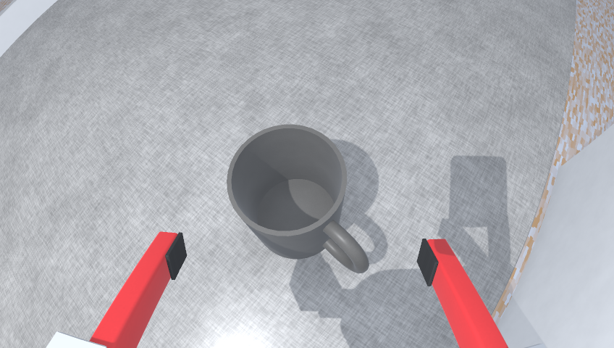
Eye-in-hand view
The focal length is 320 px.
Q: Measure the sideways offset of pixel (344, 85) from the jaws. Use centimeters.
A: right: 4.1 centimeters
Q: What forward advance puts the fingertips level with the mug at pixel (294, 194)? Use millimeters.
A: 139 millimeters
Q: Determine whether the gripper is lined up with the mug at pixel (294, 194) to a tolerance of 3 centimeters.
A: no
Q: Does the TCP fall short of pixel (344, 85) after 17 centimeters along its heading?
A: yes
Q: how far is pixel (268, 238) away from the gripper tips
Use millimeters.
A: 66 millimeters
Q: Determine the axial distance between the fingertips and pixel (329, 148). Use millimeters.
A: 85 millimeters
